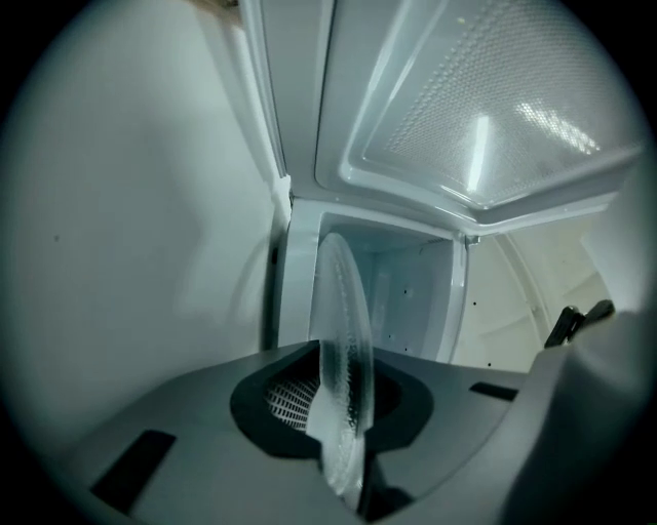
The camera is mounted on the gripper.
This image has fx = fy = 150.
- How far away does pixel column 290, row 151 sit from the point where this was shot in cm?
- 8 centimetres
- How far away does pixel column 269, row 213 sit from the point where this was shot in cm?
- 13 centimetres
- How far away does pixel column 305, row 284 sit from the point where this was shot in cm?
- 13 centimetres
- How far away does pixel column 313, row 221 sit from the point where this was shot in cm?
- 14 centimetres
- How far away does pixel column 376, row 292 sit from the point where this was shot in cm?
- 39 centimetres
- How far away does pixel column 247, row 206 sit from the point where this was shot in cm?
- 9 centimetres
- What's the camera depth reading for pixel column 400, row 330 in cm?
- 29 centimetres
